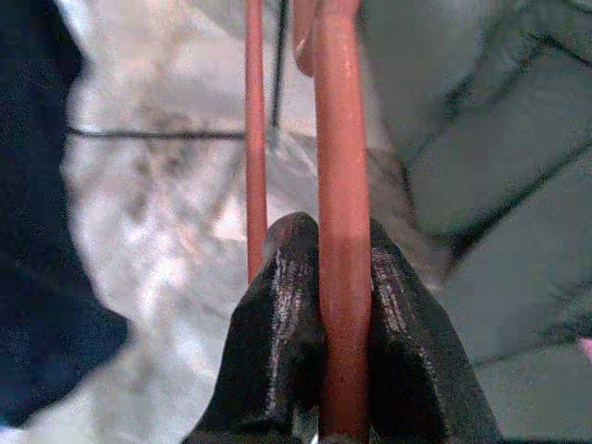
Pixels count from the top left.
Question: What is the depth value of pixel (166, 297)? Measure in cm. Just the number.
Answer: 68.9

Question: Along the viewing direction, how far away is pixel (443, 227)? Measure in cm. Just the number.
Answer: 76.8

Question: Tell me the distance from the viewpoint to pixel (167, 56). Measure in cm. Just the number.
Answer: 95.3

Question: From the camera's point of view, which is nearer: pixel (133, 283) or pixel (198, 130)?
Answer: pixel (133, 283)

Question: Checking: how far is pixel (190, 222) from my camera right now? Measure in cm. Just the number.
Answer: 76.4

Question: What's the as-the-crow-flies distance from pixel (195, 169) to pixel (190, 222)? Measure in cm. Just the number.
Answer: 13.1

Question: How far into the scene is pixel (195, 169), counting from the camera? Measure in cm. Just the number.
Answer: 82.5

